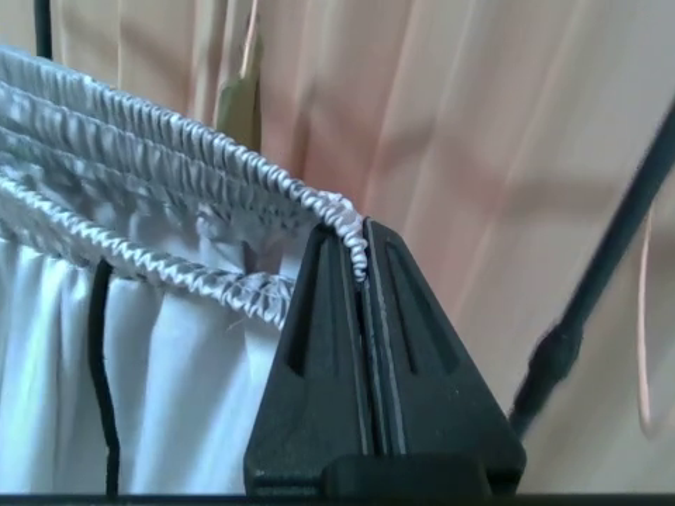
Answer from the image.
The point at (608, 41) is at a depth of 44.8 cm.
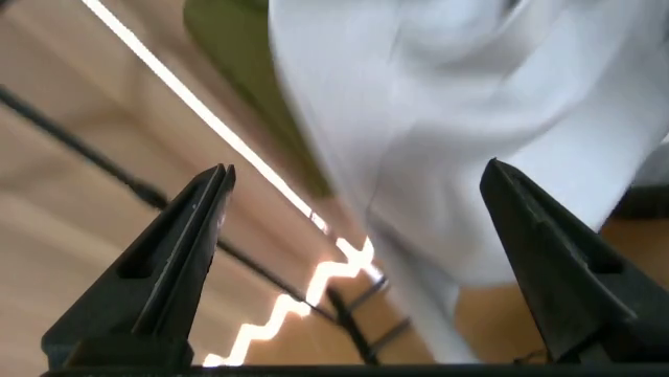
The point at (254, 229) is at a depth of 95.3 cm.
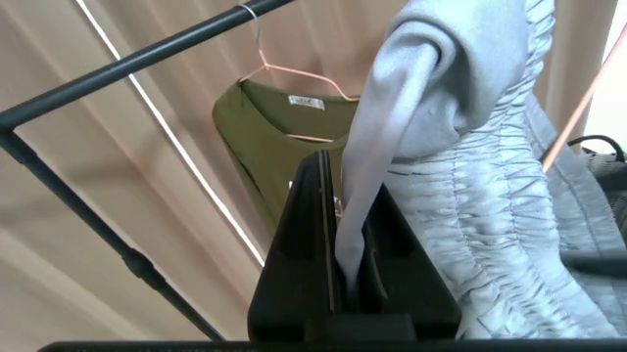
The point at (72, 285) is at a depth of 74.9 cm.
